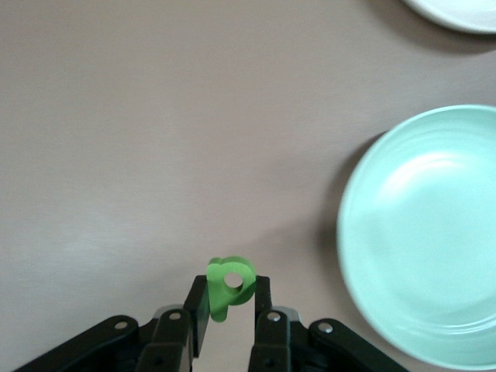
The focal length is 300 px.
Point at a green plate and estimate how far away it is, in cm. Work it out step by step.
Location: (417, 217)
Edge pixels: (416, 116), (416, 356)
Size in the image = 356 - 116 = 240 px
True size ≈ 17.9 cm
Depth = focal length × true size / size in the image = 300 × 17.9 / 240 = 22.4 cm
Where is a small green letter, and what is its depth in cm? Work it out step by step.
Location: (222, 296)
Edge pixels: (209, 291), (254, 286)
Size in the image = √((254 - 209)² + (291 - 286)²) = 45 px
True size ≈ 2.2 cm
Depth = focal length × true size / size in the image = 300 × 2.2 / 45 = 14.7 cm
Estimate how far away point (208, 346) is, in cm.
24.8
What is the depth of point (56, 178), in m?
0.252
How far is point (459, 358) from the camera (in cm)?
22.6
